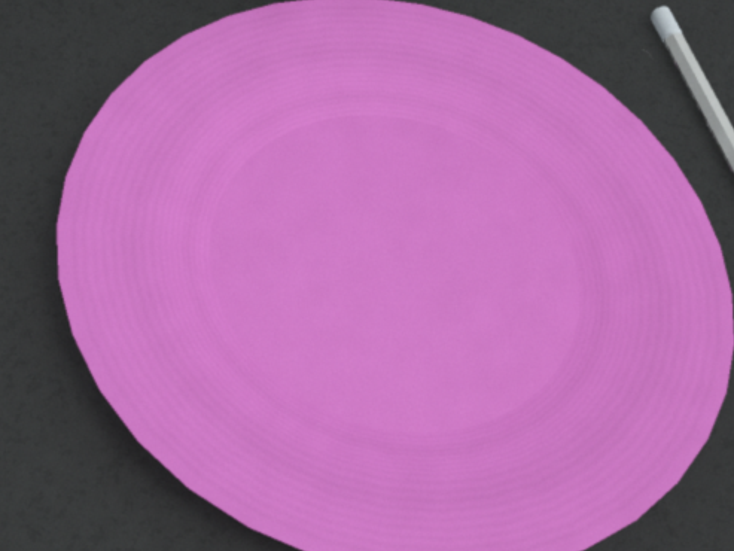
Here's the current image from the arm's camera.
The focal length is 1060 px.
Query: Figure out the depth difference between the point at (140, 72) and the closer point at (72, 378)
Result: 0.044 m.
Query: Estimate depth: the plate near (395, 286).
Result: 0.326 m.
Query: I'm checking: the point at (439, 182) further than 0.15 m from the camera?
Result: Yes.
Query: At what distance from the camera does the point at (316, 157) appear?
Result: 0.347 m.
